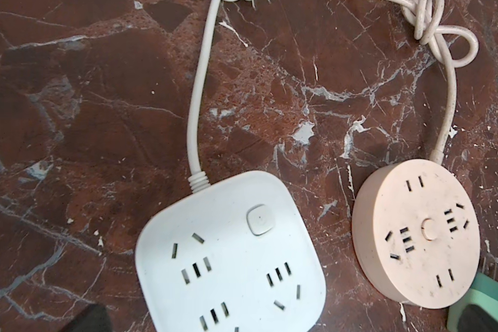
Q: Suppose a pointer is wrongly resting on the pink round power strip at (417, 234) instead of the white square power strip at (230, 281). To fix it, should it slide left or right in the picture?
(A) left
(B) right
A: (A) left
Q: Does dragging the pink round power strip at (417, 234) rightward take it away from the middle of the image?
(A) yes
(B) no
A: (A) yes
